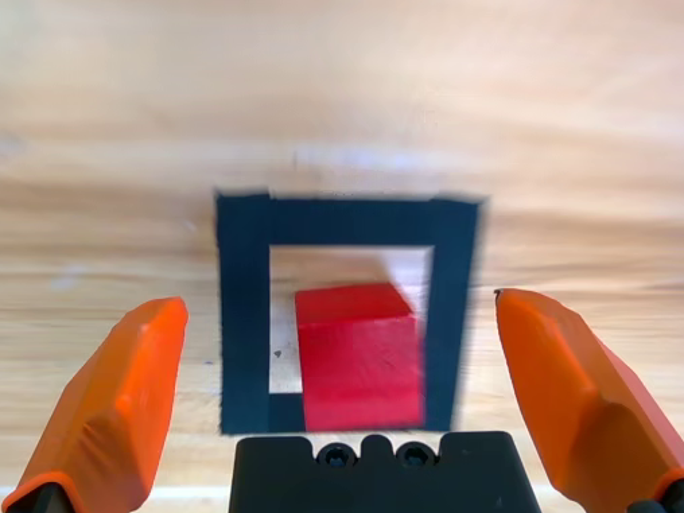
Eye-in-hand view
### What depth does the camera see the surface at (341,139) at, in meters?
0.200m.

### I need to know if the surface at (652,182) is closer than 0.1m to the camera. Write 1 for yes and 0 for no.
0

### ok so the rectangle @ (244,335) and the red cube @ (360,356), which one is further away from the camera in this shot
The rectangle.

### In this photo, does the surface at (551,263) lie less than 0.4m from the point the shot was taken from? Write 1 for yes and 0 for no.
1

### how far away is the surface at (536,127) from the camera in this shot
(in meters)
0.207m.

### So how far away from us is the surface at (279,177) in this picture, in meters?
0.200m.

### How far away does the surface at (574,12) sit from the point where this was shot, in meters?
0.198m.

